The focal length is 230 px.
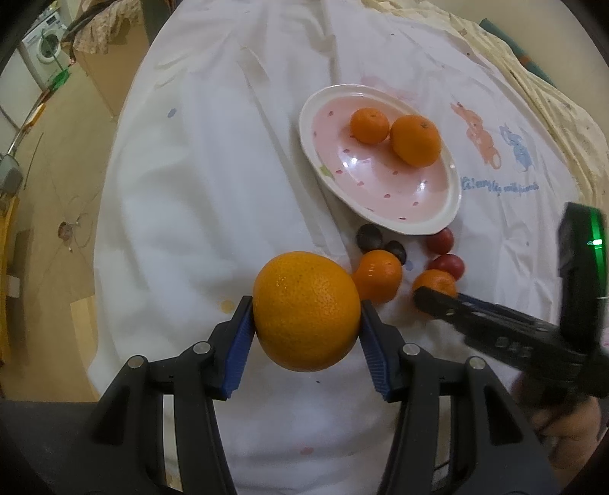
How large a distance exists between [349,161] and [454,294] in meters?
0.17

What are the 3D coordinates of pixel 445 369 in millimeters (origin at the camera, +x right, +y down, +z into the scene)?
(51, 46, 66)

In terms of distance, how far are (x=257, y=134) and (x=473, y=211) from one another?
264 mm

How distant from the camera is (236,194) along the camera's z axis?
0.572 ft

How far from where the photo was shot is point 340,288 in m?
0.10

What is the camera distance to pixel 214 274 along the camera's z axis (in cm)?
15.6

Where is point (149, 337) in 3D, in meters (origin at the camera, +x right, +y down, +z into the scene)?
(-0.109, 0.065, 0.128)

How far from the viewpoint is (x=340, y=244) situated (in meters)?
0.19

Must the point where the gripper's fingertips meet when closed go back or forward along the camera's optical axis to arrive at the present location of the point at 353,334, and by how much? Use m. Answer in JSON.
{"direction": "back", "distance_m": 0.030}

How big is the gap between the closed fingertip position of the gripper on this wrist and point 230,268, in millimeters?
64

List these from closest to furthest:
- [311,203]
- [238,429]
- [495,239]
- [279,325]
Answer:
[279,325]
[238,429]
[311,203]
[495,239]

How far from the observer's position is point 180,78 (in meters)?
0.18

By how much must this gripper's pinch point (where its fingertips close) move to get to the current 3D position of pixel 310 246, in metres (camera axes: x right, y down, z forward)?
(0.004, -0.033, 0.056)

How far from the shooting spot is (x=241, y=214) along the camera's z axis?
0.564 feet

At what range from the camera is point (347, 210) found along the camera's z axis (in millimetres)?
204

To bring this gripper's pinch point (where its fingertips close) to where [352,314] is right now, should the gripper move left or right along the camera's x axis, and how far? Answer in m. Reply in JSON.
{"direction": "right", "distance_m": 0.021}

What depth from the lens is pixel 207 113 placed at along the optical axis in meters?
0.18

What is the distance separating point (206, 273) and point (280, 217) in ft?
0.24

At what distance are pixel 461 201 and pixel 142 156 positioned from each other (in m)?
0.35

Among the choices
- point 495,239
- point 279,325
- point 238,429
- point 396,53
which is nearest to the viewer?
point 279,325

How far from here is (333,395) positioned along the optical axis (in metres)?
0.15

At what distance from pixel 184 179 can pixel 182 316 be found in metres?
0.10

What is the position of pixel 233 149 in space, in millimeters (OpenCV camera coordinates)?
(-62, -82, 185)

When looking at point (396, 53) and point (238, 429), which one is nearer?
point (238, 429)

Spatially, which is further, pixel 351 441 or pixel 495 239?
pixel 495 239

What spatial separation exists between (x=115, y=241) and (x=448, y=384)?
23.6 cm

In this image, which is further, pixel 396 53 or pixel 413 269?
pixel 396 53
